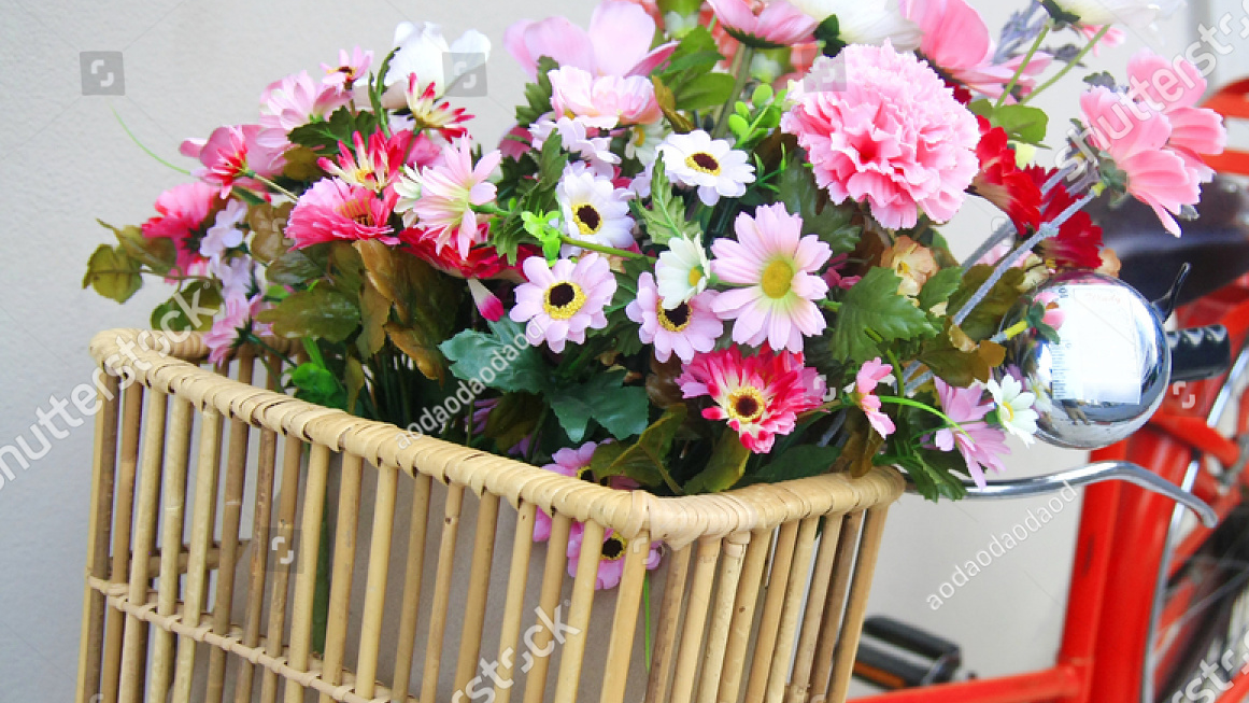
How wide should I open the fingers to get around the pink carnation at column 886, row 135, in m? Something like 0.082 m.
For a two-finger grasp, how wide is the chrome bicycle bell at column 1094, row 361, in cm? Maybe 7.7 cm.
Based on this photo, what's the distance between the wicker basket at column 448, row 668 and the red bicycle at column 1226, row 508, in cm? My estimate is 91.8 cm.
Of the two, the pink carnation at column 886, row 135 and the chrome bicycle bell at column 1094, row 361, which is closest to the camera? The pink carnation is closer.
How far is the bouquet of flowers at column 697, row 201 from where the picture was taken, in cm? 70.9 cm or so.
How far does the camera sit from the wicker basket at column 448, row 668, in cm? The camera is 71.8 cm from the wicker basket at column 448, row 668.
